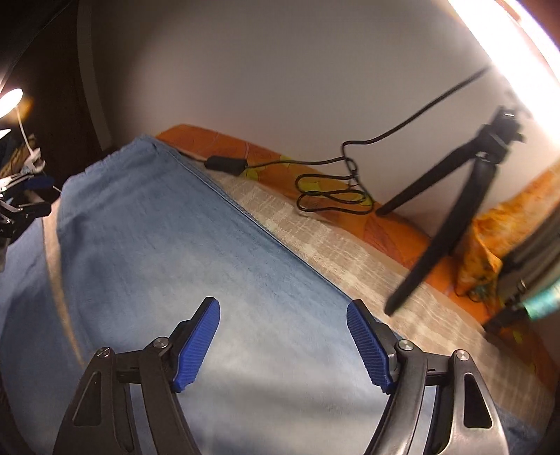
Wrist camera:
In three-dimensional space, how far apart are the orange sheet at 266,154 and pixel 240,199?
Roughly 109 millimetres.
Where along the depth axis is the orange sheet at 266,154, counting from the camera?
Roughly 313 millimetres.
Tell me how far into the scene pixel 240,199 sits, measured from the camera.
Roughly 249 millimetres.
how much deeper in the frame is pixel 136,110 than the black tripod at 455,217
Roughly 415 millimetres.
what depth is pixel 285,69 at
Roughly 210 millimetres.
